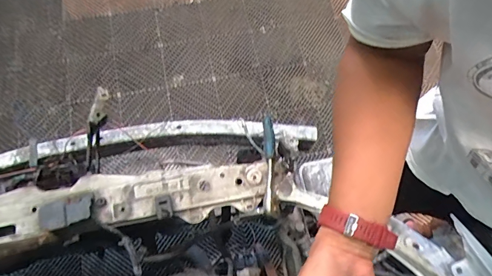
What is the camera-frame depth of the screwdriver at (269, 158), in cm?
69.2
